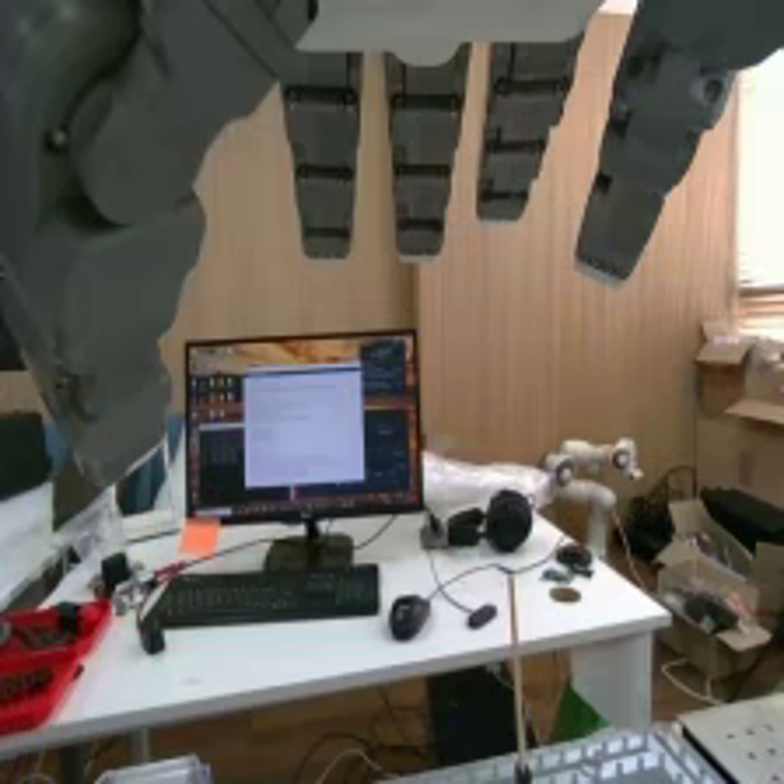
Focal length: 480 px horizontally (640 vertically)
the monitor at (313, 428) maximum length (cm) = 52.6
the monitor at (313, 428) depth value (cm) = 110.3
